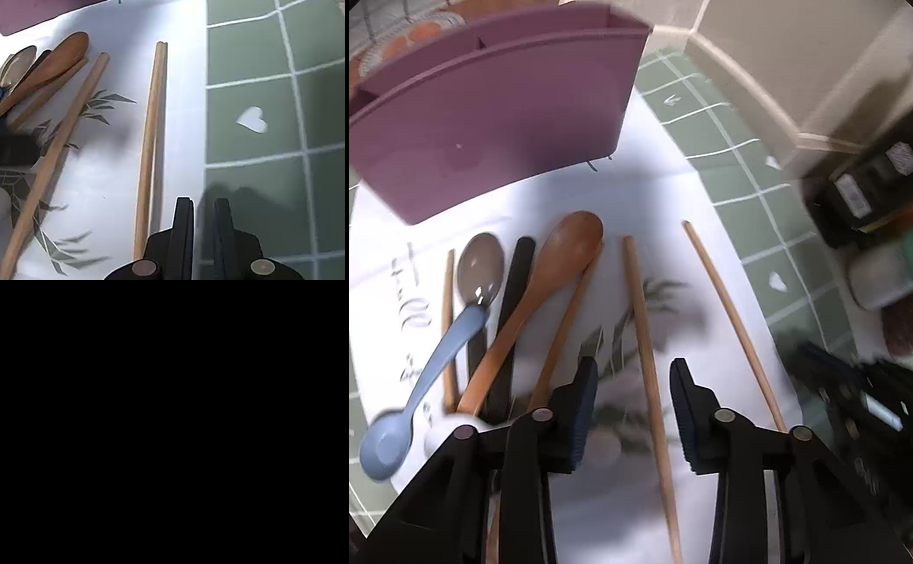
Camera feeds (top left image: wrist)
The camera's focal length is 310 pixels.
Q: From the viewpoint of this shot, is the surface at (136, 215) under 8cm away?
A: No
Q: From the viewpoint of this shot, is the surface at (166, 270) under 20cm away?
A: Yes
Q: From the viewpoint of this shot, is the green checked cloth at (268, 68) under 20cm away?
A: Yes
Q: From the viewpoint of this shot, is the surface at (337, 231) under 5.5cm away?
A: No
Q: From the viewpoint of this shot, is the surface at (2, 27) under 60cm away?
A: Yes
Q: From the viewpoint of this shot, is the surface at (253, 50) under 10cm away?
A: No
